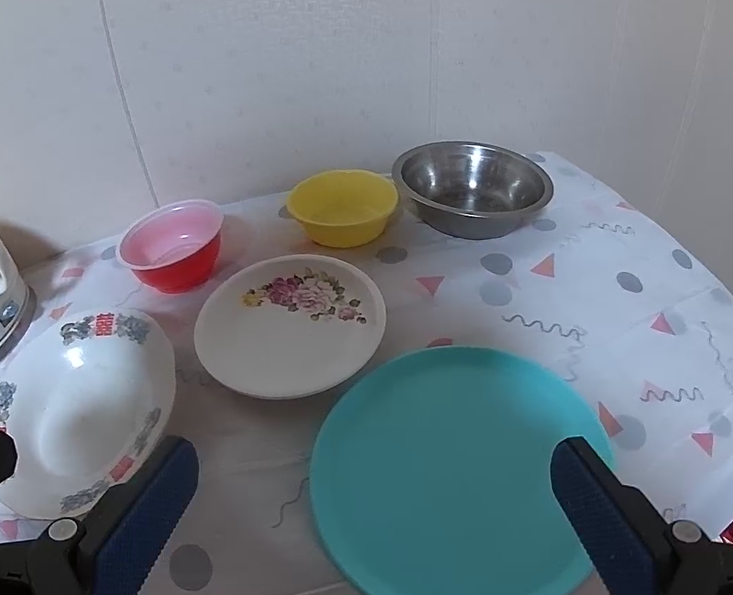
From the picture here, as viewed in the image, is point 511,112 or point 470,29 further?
point 511,112

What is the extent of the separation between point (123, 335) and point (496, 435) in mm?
310

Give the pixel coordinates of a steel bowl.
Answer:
(470, 199)

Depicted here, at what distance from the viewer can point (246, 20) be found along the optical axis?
15.55 inches

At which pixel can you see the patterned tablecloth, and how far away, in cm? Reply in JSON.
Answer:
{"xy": [627, 314], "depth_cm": 34.8}

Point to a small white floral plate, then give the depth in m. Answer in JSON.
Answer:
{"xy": [290, 335], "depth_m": 0.354}

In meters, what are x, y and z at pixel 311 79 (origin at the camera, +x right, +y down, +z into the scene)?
(-0.067, -0.264, 0.470)

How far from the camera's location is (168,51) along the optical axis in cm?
38.6

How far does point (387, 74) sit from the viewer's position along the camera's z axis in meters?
0.495

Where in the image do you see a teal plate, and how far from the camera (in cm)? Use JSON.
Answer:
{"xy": [456, 488], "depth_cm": 25.2}

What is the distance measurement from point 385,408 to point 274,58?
0.401 m

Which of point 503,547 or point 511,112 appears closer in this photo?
point 503,547

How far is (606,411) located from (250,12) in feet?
1.701

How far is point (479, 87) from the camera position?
54.5cm

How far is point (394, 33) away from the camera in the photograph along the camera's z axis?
1.507ft

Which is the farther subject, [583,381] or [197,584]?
[583,381]

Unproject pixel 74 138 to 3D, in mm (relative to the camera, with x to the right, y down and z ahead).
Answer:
(-345, -190, 398)

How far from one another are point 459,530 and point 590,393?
14.8cm

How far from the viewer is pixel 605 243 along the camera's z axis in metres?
0.416

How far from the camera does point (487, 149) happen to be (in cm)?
48.1

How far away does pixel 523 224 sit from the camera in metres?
0.436

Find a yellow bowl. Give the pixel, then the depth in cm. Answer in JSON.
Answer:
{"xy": [343, 208], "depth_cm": 48.3}

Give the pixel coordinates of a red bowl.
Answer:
[174,254]
